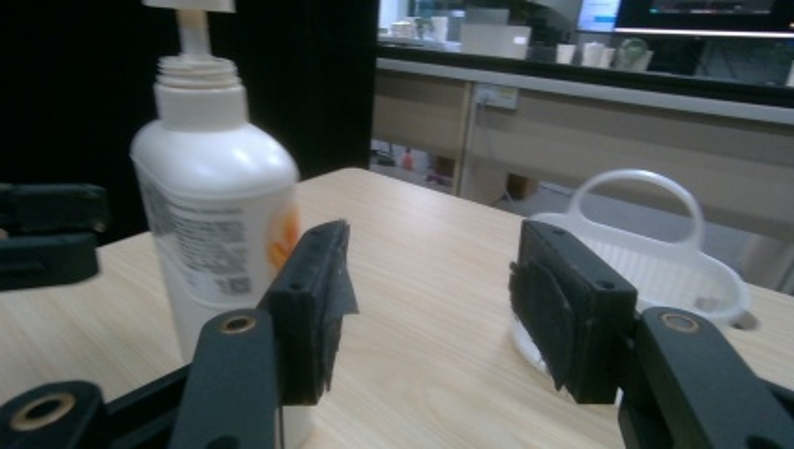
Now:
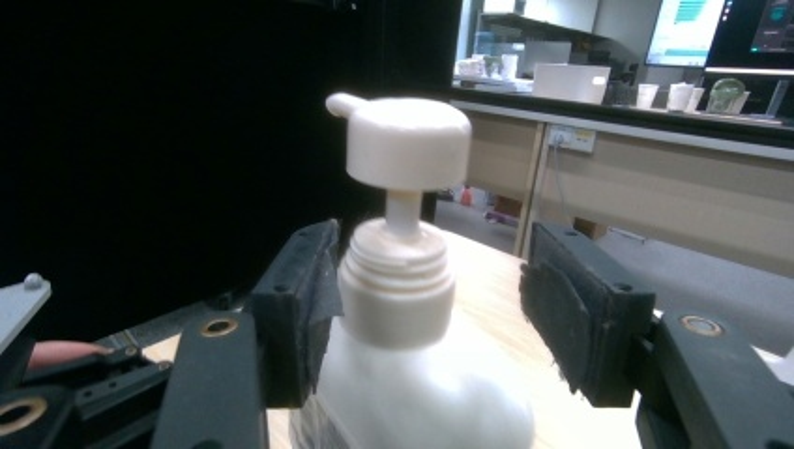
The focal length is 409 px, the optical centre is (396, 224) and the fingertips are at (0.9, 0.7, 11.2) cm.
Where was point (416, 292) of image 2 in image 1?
[198, 89]
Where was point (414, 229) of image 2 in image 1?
[204, 50]
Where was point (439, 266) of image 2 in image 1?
[219, 73]
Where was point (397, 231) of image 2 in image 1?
[191, 55]
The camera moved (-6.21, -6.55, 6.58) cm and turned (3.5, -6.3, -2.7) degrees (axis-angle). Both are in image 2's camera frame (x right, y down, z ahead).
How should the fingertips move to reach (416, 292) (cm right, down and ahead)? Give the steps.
In image 1: (198, 89)
Lens distortion: small
Corrected for the turn = (198, 89) rotated by (-3.5, 6.3, 2.7) degrees = (259, 114)
Shift in y = 114 - 292 = -178 px
Pixels from centre = 114 - 224 = -110 px
Depth = (focal length · move down - pixels from centre · move ahead) / shift = (409 · (-6.55) - (-110) · 6.58) / (-178) = (-2678.95 - (-723.8)) / (-178) = -1955.15 / (-178) = 11.0 cm
Right of the camera = (x - centre x) · depth / focal length = (416 - 396) · 11.0 / 409 = 0.5 cm
Down from the camera = (y - centre y) · depth / focal length = (292 - 224) · 11.0 / 409 = 1.8 cm
Offset = (right, down, depth) - fingertips = (0.5, 1.8, 11.0) - (0.9, 0.7, 11.2) = (-0.4, 1.1, -0.2) cm
Between the fingers? maybe
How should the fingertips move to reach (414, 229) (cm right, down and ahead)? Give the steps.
In image 1: (204, 50)
Lens distortion: small
Corrected for the turn = (204, 50) rotated by (-3.5, 6.3, 2.7) degrees = (267, 78)
Shift in y = 78 - 229 = -151 px
Pixels from centre = 78 - 224 = -146 px
Depth = (focal length · move down - pixels from centre · move ahead) / shift = (409 · (-6.55) - (-146) · 6.58) / (-151) = (-2678.95 - (-960.68)) / (-151) = -1718.27 / (-151) = 11.4 cm
Right of the camera = (x - centre x) · depth / focal length = (414 - 396) · 11.4 / 409 = 0.5 cm
Down from the camera = (y - centre y) · depth / focal length = (229 - 224) · 11.4 / 409 = 0.1 cm
Offset = (right, down, depth) - fingertips = (0.5, 0.1, 11.4) - (0.9, 0.7, 11.2) = (-0.4, -0.6, 0.2) cm
Between the fingers? yes
